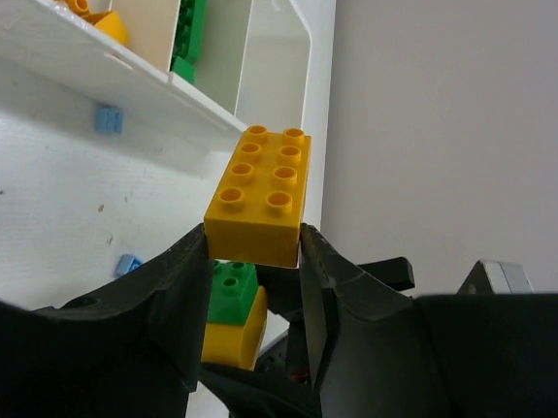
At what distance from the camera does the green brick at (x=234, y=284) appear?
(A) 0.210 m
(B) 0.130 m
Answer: A
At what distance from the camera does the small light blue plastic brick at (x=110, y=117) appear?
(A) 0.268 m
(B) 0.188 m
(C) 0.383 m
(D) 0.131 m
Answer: A
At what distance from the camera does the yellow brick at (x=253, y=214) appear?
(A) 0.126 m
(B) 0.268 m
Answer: A
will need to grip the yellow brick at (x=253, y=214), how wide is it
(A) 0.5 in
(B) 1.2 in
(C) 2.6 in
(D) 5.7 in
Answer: B
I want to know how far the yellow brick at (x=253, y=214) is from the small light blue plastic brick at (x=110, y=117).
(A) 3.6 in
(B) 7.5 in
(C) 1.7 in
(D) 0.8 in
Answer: B
